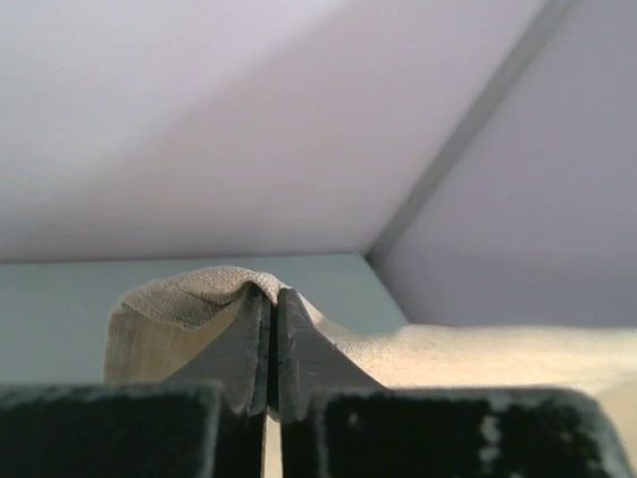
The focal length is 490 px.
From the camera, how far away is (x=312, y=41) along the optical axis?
2.135ft

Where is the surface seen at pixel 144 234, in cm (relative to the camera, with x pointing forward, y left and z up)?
(75.4, 27.6, 0.7)

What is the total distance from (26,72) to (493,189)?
2.476ft

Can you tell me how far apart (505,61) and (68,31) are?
2.281 feet

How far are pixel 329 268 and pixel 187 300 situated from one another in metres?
0.852

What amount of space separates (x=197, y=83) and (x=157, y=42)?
0.075m

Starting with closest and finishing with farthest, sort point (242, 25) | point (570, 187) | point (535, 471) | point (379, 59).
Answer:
point (535, 471) < point (242, 25) < point (379, 59) < point (570, 187)

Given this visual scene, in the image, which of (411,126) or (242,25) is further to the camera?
(411,126)

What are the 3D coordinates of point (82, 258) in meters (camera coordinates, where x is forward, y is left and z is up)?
(0.727, 0.366, -0.030)

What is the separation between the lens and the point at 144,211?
2.367 feet

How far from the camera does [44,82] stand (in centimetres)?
52.1

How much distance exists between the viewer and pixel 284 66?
65.7 centimetres

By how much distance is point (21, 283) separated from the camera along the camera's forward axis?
64.6cm

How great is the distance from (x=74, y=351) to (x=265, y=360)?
61.6 cm

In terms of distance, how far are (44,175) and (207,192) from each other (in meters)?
0.235

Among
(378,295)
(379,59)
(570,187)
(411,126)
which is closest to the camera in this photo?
(379,59)

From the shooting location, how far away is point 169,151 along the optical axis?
2.190 feet

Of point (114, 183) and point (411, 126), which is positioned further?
point (411, 126)

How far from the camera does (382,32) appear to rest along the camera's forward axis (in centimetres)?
69.6

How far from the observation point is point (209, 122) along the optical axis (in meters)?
0.665

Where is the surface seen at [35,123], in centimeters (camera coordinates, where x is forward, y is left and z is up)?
(54.8, 33.3, 13.6)

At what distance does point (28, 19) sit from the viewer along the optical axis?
47.2cm
